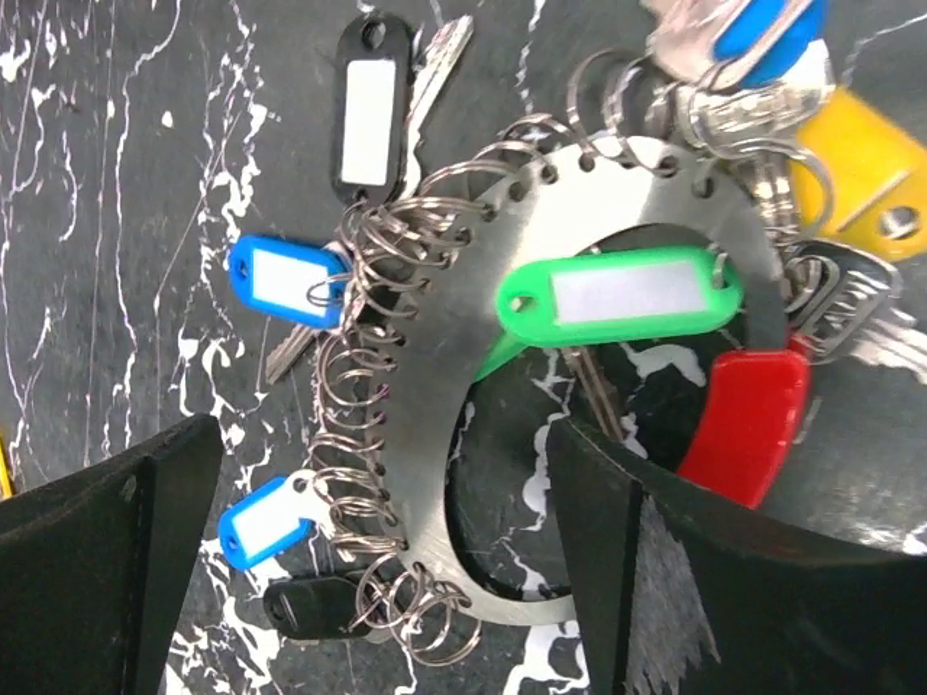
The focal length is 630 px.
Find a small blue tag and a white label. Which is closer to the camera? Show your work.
Small blue tag: pixel (287, 275), depth ≈ 17.8 cm
White label: pixel (368, 73), depth ≈ 15.7 cm
Depths: 15.7 < 17.8
Closer to the camera: white label
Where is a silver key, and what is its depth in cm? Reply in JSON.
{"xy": [449, 42], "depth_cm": 14.7}
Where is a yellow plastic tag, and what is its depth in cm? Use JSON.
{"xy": [897, 191], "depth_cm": 11.2}
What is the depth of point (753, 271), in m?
0.13
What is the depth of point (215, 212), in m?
0.19
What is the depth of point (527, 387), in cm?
15.8
